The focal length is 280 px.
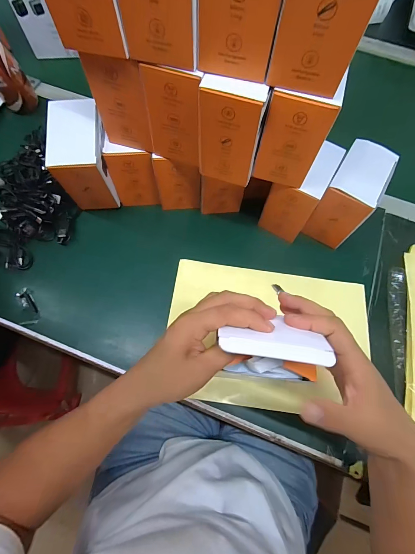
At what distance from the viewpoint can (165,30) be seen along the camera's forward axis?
23.3cm

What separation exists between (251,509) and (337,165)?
18.38 inches

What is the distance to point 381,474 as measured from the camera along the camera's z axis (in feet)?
0.886

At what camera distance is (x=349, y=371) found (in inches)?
9.71

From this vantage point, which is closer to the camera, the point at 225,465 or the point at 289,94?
the point at 289,94

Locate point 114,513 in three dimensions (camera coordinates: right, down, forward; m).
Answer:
(-0.117, 0.297, 0.352)

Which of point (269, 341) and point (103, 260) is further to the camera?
point (103, 260)

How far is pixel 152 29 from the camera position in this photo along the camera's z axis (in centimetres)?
23.4

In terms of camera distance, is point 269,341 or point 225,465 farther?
point 225,465

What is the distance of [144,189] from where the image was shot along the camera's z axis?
425mm

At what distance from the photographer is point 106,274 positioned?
0.438 metres

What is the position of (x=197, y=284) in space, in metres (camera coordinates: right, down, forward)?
(-0.015, 0.012, 0.425)

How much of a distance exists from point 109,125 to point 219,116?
14.9cm

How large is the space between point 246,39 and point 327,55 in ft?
0.218

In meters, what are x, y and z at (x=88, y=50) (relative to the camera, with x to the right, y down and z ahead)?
(-0.110, -0.210, 0.259)

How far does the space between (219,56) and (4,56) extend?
16.37 inches

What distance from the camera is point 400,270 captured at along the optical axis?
426mm

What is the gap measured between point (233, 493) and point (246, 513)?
25 millimetres

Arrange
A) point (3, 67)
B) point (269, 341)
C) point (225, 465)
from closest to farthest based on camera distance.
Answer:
point (269, 341), point (225, 465), point (3, 67)

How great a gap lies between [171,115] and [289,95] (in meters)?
0.124

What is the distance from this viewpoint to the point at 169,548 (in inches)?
9.69

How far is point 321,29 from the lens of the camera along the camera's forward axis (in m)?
0.207

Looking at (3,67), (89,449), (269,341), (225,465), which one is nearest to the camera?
(269,341)
